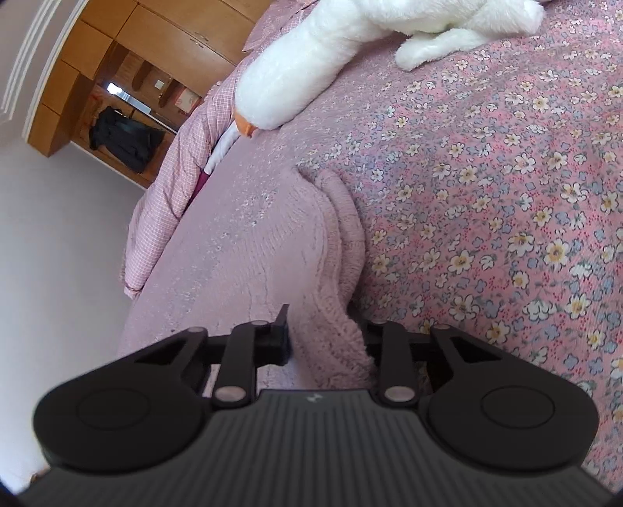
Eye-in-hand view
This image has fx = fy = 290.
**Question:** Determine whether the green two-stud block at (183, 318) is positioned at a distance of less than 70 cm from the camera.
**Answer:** no green two-stud block visible

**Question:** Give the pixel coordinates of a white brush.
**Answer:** no white brush visible

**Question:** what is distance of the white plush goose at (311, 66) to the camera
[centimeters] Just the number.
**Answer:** 32.4

